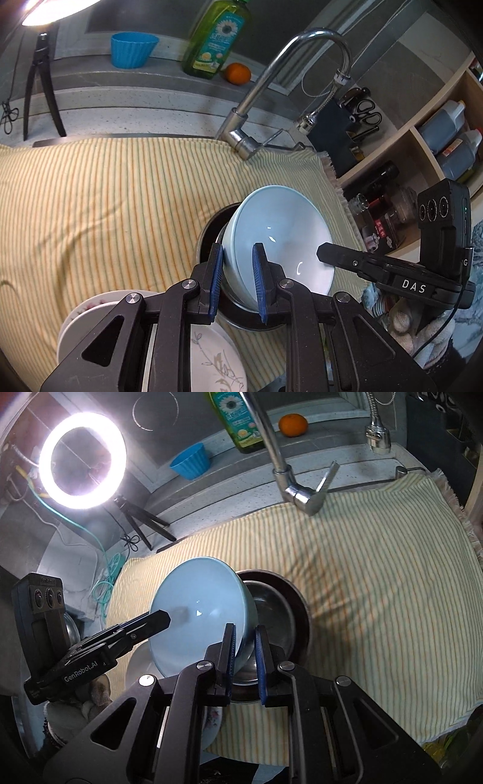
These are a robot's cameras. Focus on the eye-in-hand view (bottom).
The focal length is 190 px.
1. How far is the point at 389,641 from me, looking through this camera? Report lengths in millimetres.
It's roughly 168 millimetres from the lens.
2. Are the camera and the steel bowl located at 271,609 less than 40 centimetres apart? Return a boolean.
True
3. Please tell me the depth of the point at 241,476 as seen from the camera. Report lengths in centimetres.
Maybe 41.7 centimetres.
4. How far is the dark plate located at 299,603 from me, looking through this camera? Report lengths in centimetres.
About 17.1 centimetres from the camera.
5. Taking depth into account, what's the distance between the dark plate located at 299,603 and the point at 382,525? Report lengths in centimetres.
roughly 20.5 centimetres
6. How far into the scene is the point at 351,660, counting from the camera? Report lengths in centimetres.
Roughly 18.2 centimetres.
